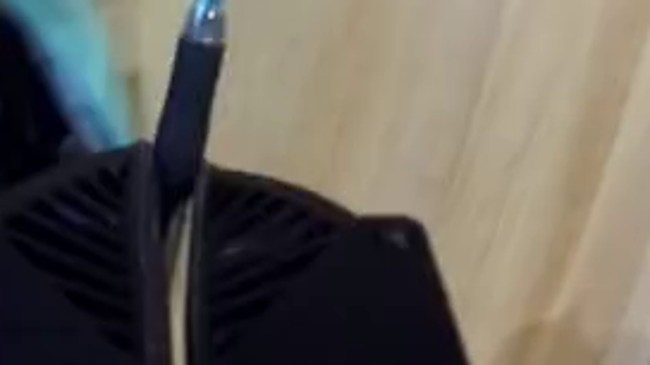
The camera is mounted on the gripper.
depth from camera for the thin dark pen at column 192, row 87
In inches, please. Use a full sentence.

The camera's distance to the thin dark pen at column 192, row 87 comes out to 6.9 inches.

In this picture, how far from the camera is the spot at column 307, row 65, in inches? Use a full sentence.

The range from the camera to the spot at column 307, row 65 is 15.4 inches.

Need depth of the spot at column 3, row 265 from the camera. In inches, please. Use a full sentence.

The spot at column 3, row 265 is at a depth of 6.0 inches.

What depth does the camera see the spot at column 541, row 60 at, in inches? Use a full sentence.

The camera's distance to the spot at column 541, row 60 comes out to 17.8 inches.

